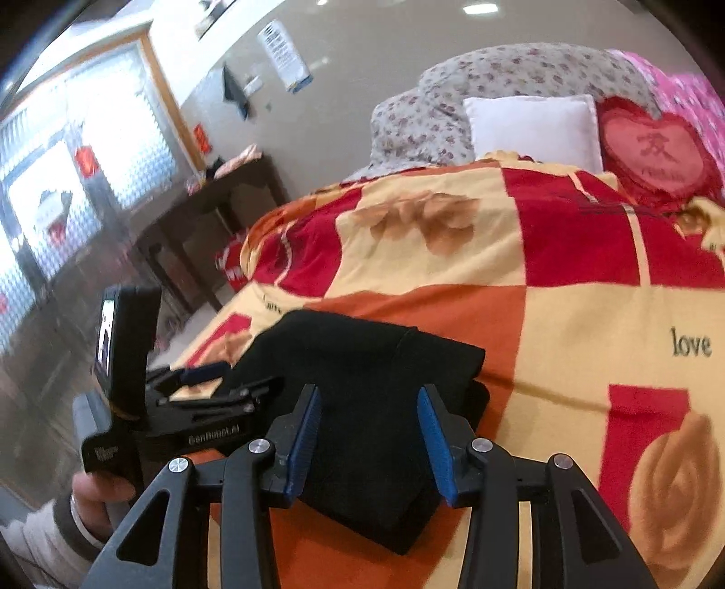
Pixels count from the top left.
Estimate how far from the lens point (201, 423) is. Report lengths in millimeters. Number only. 135
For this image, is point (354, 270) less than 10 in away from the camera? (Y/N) N.
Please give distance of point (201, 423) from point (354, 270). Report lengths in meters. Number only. 0.285
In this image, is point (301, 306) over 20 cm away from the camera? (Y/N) Y.
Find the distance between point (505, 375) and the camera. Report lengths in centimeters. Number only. 19.1
